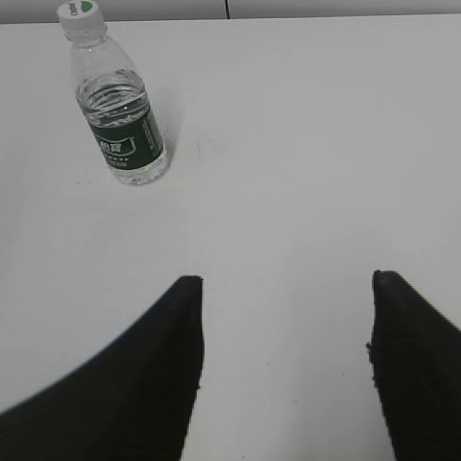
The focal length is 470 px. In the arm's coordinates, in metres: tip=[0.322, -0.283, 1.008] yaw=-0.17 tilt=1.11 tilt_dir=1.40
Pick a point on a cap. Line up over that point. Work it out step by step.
Cap: at (81, 16)
Where the gripper would land: below the image
Gap right in the image: about -0.139 m
Gap up in the image: about 0.258 m
Image right, in the arm's axes = (cos(yaw), sin(yaw)) = (cos(-0.17), sin(-0.17)) = (0.986, -0.169)
Image up, in the arm's axes = (-sin(yaw), cos(yaw)) = (0.169, 0.986)
Move = gap right * image right + gap up * image up = -0.139 * (0.986, -0.169) + 0.258 * (0.169, 0.986) = (-0.093, 0.278) m
New position = tip + move = (0.322, -0.283) + (-0.093, 0.278) = (0.229, -0.005) m
Distance to move = sqrt((-0.093)^2 + 0.278^2) = 0.293 m
Already lined up (within 0.02 m)? 0.293 >= 0.02, so no
